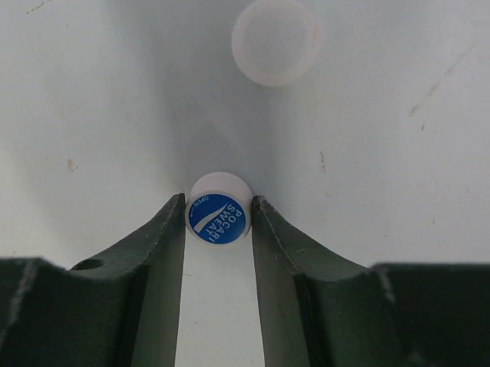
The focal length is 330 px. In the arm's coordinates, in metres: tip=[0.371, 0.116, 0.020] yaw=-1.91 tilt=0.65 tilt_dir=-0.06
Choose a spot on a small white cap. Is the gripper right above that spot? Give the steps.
Small white cap: pixel (275, 38)
Going straight down, the gripper lands at: (219, 202)
Offset right in the picture ≈ 0.024 m
Offset up in the picture ≈ 0.068 m
Picture right, in the arm's axes = (cos(yaw), sin(yaw)) = (cos(-1.91), sin(-1.91)) = (-0.333, -0.943)
Picture up, in the arm's axes = (-sin(yaw), cos(yaw)) = (0.943, -0.333)
Move = offset right × picture right + offset up × picture up = 0.024 × (-0.333, -0.943) + 0.068 × (0.943, -0.333) = (0.056, -0.045) m
New position = tip + move = (0.371, 0.116) + (0.056, -0.045) = (0.427, 0.071) m
Length of the move = √(0.056² + (-0.045)²) = 0.072 m
Lined up (within 0.02 m)? 0.072 ≥ 0.02, so no
